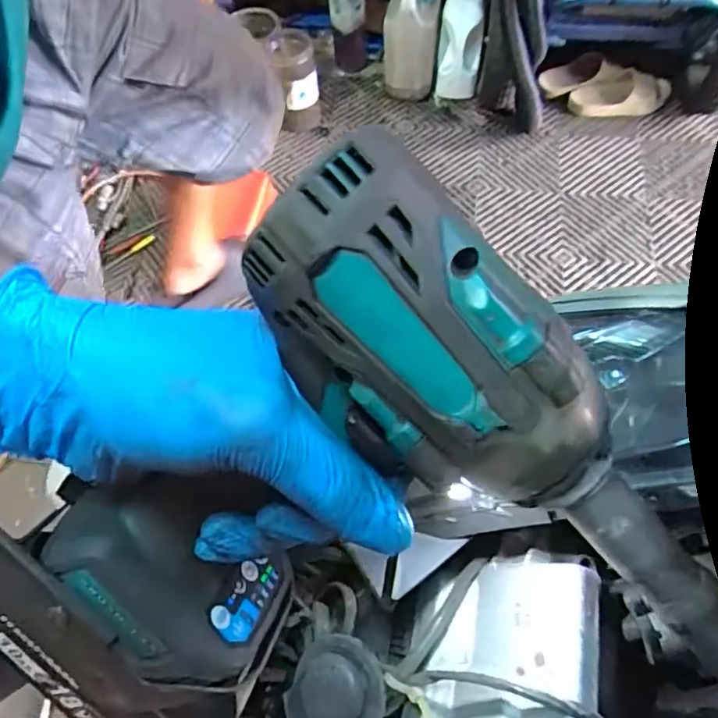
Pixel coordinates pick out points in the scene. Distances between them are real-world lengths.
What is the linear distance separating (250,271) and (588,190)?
1.455m

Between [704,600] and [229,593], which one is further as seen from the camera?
[229,593]

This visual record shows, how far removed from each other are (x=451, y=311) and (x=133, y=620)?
0.158 metres

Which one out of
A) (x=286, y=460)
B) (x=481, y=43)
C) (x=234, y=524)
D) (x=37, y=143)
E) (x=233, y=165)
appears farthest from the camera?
(x=481, y=43)

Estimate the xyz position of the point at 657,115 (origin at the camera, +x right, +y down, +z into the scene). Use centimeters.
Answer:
(76.4, -62.4, 149.5)

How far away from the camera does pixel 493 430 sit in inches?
6.06

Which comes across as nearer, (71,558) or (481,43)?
(71,558)

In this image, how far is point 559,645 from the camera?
0.233 metres

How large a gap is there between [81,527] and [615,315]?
22.7 centimetres

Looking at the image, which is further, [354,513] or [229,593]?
[229,593]

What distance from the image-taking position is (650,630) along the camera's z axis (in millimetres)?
239

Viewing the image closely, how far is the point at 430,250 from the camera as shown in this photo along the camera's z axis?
5.89 inches

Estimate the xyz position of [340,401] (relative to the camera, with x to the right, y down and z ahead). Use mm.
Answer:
(-6, 13, 179)

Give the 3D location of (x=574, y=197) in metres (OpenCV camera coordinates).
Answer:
(0.527, -0.396, 1.428)

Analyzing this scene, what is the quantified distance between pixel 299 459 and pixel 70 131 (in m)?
0.616

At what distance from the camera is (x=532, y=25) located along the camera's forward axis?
4.215 feet

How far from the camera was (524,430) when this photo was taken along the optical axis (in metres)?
0.154

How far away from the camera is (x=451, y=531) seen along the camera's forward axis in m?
0.244

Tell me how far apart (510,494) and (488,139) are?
1.518 metres

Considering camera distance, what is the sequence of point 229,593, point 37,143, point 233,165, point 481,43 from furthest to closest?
point 481,43 → point 233,165 → point 37,143 → point 229,593

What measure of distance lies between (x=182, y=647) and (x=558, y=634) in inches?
5.76

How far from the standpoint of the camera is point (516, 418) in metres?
0.153

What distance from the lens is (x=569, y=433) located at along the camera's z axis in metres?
0.159
